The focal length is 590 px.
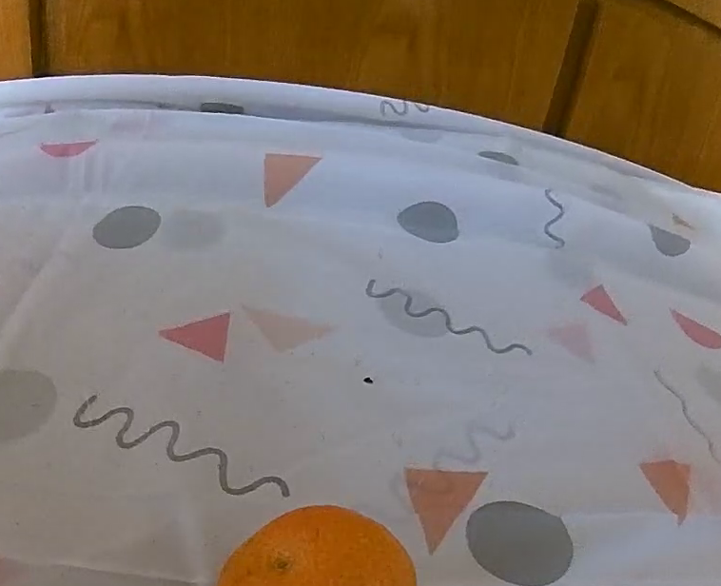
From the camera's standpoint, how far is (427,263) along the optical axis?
0.255 metres

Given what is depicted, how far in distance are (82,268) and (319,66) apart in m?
0.250

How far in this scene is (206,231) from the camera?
24.8 centimetres

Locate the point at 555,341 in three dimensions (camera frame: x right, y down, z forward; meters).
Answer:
(0.079, 0.016, 0.228)

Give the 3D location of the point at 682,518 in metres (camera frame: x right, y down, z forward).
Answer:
(0.107, 0.065, 0.159)

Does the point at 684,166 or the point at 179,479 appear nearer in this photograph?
the point at 179,479

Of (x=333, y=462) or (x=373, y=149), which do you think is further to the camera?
(x=373, y=149)

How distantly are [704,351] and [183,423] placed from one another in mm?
242

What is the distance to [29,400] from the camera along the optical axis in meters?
0.153

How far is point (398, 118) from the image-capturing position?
1.280 feet

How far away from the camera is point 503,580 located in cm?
13.0

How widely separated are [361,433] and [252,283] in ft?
0.271

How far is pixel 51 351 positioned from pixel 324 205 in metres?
0.143

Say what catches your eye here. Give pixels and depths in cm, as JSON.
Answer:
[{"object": "patterned tablecloth", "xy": [420, 363], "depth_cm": 19.9}]

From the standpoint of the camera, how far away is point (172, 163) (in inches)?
10.34

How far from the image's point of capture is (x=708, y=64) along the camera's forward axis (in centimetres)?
38.7

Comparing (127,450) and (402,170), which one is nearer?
(127,450)

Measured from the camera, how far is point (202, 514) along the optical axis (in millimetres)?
132
